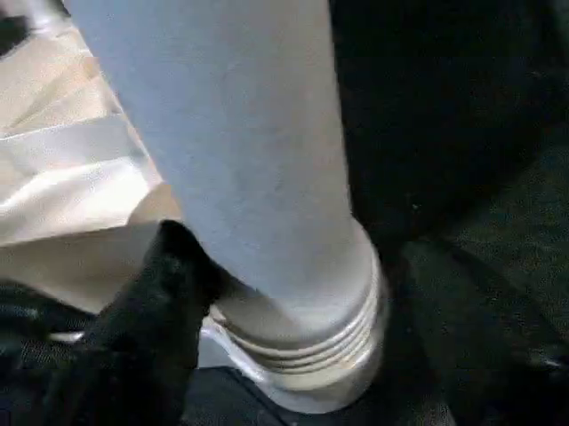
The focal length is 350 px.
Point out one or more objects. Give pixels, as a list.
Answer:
- tube (241, 134)

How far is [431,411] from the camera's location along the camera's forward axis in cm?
12.9

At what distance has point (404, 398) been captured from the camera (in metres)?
0.135

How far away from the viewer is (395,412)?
13.2cm

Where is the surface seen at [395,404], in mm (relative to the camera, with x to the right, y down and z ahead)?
(42, 73, 134)

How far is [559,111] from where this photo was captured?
232 millimetres

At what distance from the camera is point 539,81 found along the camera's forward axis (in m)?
0.263

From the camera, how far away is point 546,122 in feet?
0.744

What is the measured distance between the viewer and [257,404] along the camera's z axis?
146 millimetres

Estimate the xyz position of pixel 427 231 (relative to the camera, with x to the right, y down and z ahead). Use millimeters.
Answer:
(77, 9, 188)

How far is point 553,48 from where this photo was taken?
0.288 metres
